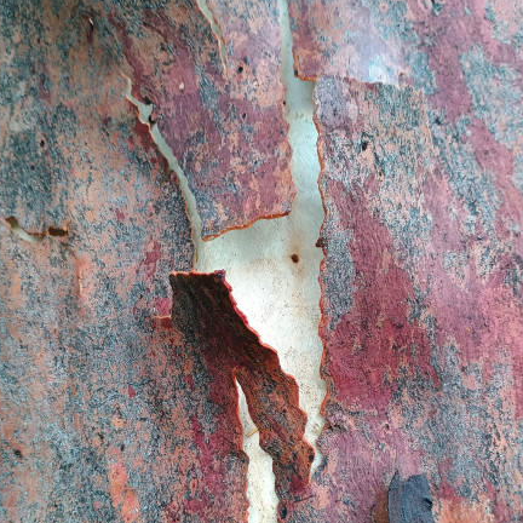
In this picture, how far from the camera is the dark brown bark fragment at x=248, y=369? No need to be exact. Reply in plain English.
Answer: The dark brown bark fragment at x=248, y=369 is at a depth of 32 centimetres.
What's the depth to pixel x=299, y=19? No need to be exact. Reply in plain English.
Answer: In camera coordinates, pixel x=299, y=19 has a depth of 33 centimetres.
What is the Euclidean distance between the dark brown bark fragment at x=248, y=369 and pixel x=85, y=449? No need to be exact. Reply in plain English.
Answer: The actual distance between the dark brown bark fragment at x=248, y=369 and pixel x=85, y=449 is close to 6 centimetres.
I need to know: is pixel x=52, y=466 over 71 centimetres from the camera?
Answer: no
